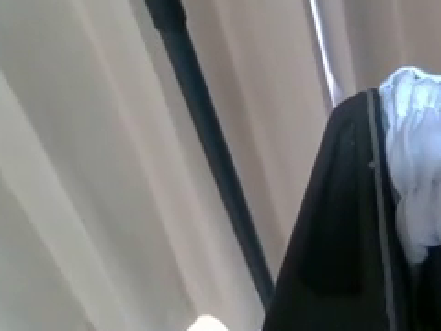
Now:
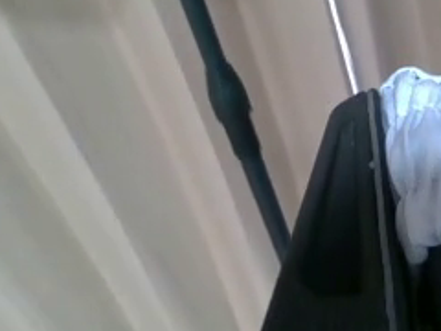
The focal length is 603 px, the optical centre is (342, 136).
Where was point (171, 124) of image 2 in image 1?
[104, 34]
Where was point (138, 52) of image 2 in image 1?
out of view
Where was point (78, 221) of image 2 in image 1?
out of view
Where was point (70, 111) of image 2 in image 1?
out of view
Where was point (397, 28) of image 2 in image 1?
out of view
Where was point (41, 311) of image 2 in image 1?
out of view
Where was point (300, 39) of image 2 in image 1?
out of view
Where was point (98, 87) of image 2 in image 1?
out of view
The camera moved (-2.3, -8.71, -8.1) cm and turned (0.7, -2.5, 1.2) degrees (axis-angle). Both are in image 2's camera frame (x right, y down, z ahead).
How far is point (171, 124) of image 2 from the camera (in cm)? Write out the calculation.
In image 1: (104, 34)
Lens distortion: small
Corrected for the turn = (104, 34) rotated by (-0.7, 2.5, -1.2) degrees = (132, 48)
Disparity in y = 48 − 124 = -76 px
Pixels from centre = 48 − 136 = -88 px
Depth = (focal length × move down − pixels from centre × move ahead) / disparity = (603 × (-8.71) − (-88) × (-8.1)) / (-76) = (-5252.13 − 712.8) / (-76) = -5964.93 / (-76) = 78.5 cm
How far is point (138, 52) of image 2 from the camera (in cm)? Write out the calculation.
In image 1: out of view, so can't triangulate
Estimated depth ≈ 71.9 cm
